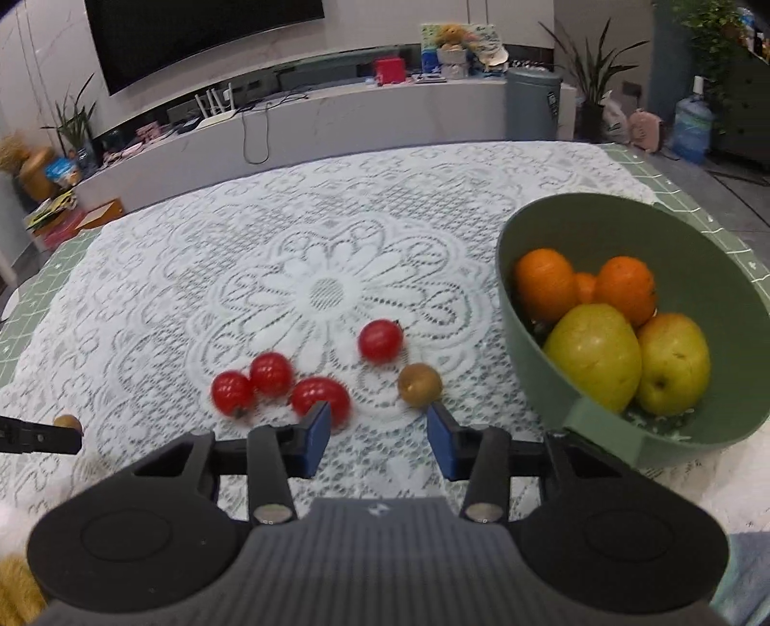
Operator: If a flashlight at the yellow fruit located at (595,346) were aimed straight at the small round fruit located at (421,385), which way across the photo would its beam point, right or left?
Robot: left
Operator: If I drag the red tomato located at (380,340) straight toward the yellow fruit located at (595,346), which way does it move in the image, left or right?
Robot: right
Operator: Should a rope on the green bowl located at (592,229) be pulled leftwards to centre it in the frame?
Robot: yes
